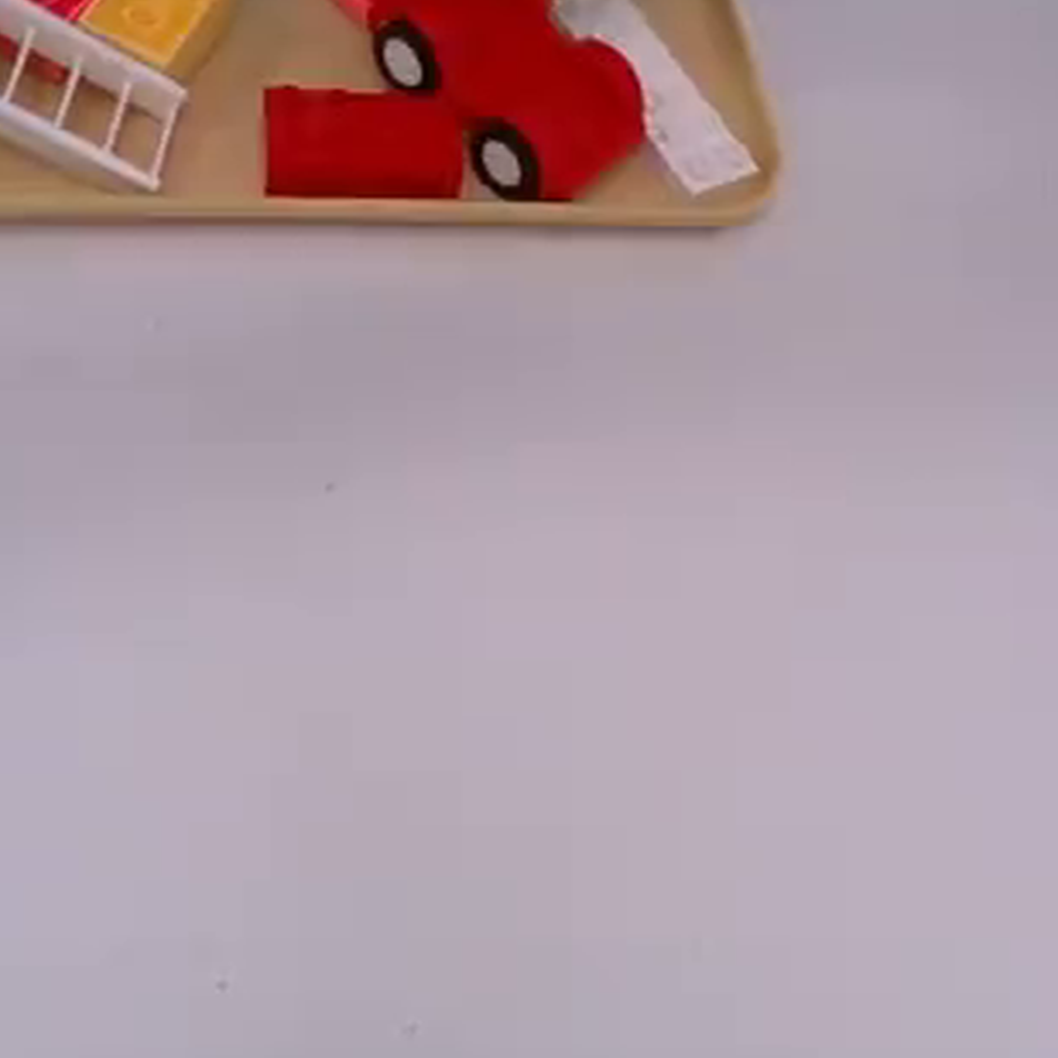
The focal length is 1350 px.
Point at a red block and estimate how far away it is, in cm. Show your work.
Pixel: (354, 142)
Opposite edges: (265, 142), (460, 142)
Apparent size = 460 − 265 = 195 px
Real size ≈ 6.3 cm
Depth = focal length × real size / apparent size = 1350 × 6.3 / 195 = 43.6 cm
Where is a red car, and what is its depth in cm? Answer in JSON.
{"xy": [511, 73], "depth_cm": 44.8}
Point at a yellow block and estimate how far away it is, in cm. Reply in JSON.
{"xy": [155, 5], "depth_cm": 43.4}
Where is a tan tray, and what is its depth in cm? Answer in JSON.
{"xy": [107, 203], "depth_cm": 41.4}
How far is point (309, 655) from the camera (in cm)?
37.9
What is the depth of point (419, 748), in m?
0.375
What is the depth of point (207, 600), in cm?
37.9
